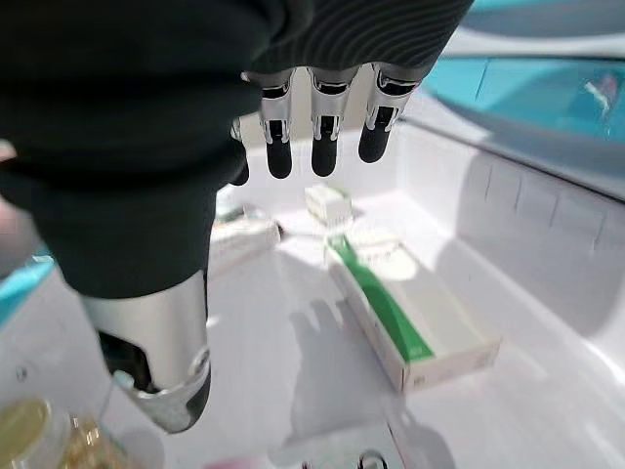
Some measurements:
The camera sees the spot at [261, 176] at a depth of 17.9 inches.
